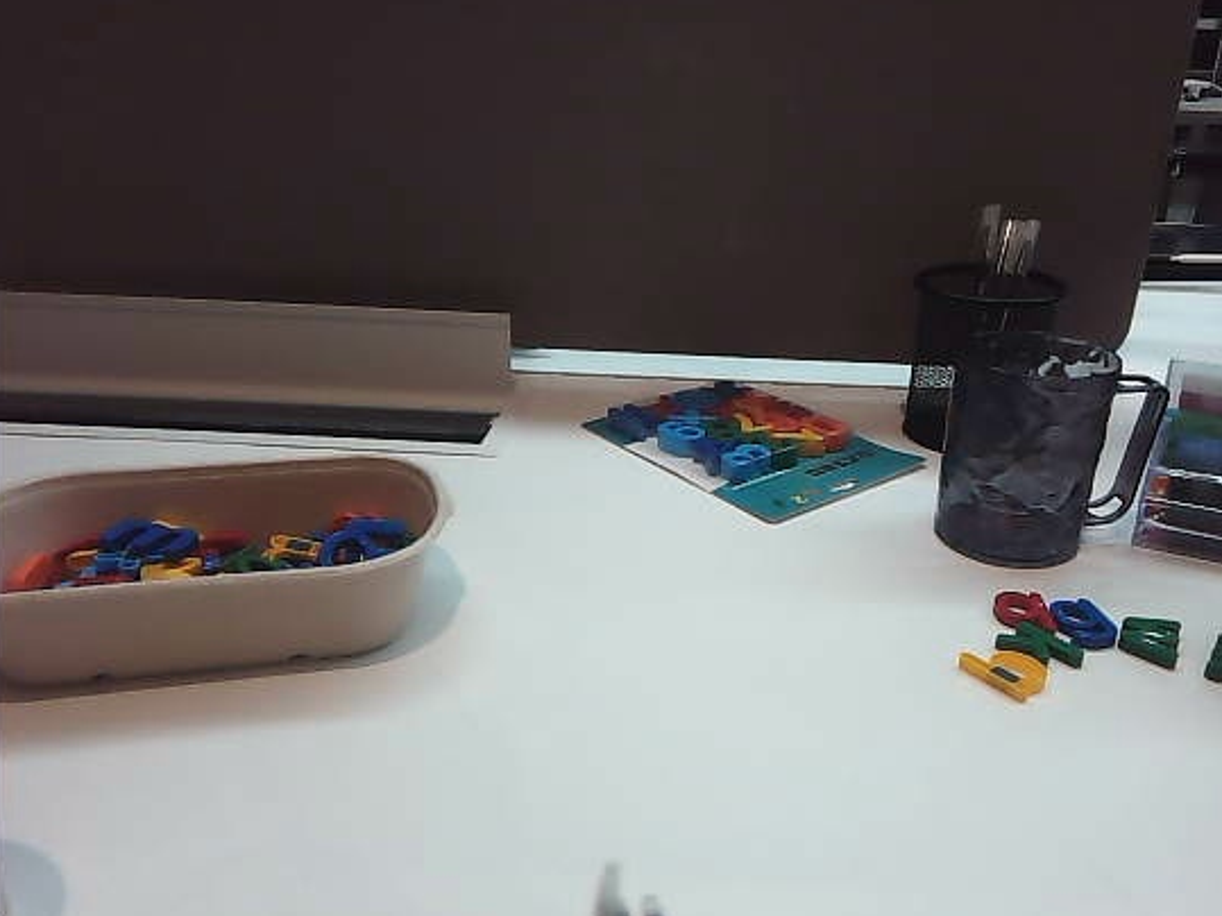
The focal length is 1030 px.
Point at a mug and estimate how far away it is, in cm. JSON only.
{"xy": [1034, 395], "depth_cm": 46.6}
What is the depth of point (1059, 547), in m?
0.51
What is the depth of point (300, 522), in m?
0.47
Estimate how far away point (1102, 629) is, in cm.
44.8
